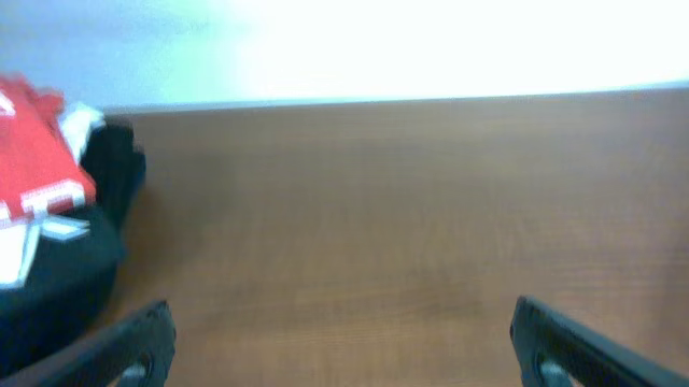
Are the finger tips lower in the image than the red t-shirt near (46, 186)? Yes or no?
yes
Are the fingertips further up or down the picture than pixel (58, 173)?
down
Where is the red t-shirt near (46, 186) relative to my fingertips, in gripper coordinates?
left 19.6 cm; down 2.3 cm; forward 13.5 cm
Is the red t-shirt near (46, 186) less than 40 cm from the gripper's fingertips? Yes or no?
yes
